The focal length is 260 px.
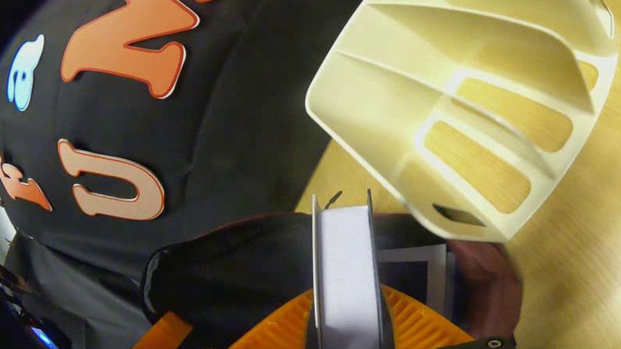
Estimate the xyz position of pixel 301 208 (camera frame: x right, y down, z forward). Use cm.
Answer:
(-2.3, 10.0, 65.8)

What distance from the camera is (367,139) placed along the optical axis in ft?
0.968

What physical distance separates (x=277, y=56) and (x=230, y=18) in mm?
126

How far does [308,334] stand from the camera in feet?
0.292

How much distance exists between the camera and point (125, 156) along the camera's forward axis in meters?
0.431

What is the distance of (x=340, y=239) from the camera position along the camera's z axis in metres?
0.137

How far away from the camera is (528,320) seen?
14.2 centimetres

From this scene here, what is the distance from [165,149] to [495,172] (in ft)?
1.814

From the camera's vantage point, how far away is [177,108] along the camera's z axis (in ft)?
1.352

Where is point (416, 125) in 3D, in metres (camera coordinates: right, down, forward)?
(0.146, -0.080, 0.322)

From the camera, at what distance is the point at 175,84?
1.254ft

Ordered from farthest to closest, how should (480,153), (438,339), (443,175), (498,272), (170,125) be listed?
(170,125) > (443,175) > (480,153) > (498,272) > (438,339)

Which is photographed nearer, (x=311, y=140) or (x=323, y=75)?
(x=323, y=75)

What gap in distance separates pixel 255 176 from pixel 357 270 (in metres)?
0.477

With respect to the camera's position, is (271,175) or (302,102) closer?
(302,102)

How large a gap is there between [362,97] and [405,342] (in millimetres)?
286

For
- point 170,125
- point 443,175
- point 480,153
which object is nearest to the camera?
point 480,153

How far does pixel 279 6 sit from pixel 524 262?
1.806ft

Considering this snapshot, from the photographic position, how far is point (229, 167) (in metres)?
0.533

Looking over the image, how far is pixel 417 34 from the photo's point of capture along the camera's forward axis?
0.828 feet

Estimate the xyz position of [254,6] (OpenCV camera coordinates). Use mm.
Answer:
(-108, -332, 340)

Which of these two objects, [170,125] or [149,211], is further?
[149,211]

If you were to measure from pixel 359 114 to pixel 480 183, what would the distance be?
17.1 cm
